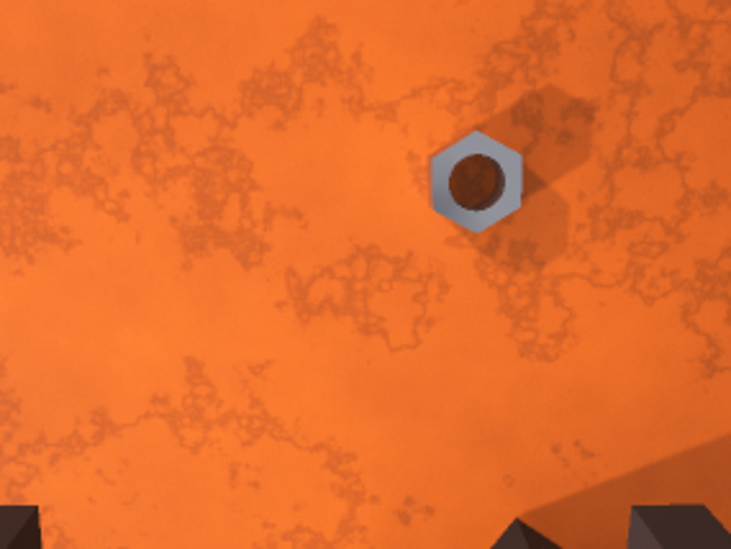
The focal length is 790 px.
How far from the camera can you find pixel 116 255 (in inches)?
9.54

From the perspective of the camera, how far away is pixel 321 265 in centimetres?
24.5

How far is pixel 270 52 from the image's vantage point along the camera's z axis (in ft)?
0.760

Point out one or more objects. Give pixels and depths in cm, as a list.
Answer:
- nut (496, 198): 23.2 cm

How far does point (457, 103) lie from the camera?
236mm

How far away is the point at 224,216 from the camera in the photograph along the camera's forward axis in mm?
241
